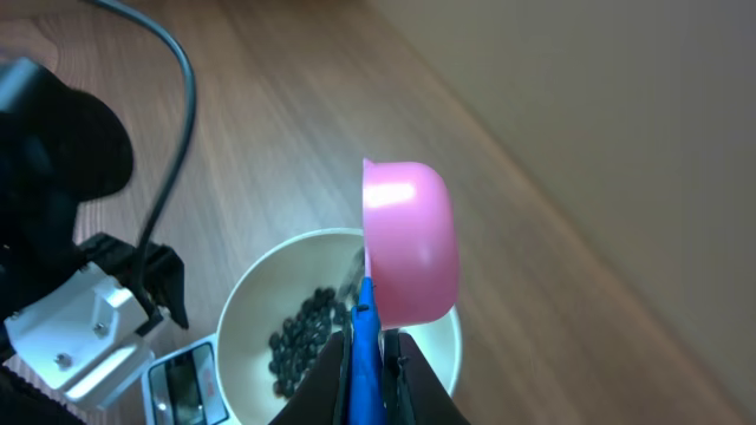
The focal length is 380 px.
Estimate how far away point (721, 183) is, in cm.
31.0
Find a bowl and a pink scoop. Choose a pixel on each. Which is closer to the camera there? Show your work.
Bowl: at (305, 265), depth ≈ 32.0 cm
Pink scoop: at (408, 223), depth ≈ 13.4 cm
Comparison: 13.4 < 32.0
Answer: pink scoop
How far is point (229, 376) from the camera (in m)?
0.258
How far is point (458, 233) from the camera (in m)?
0.448
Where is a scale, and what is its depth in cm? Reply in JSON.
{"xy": [180, 379], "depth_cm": 31.8}
